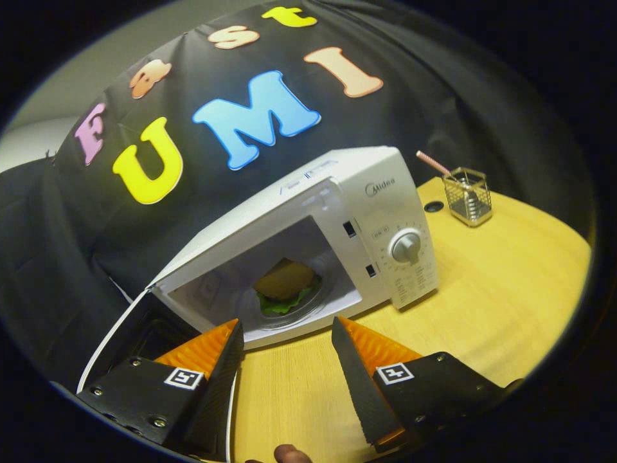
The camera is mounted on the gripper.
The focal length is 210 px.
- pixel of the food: (285, 286)
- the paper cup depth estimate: can't see any paper cup
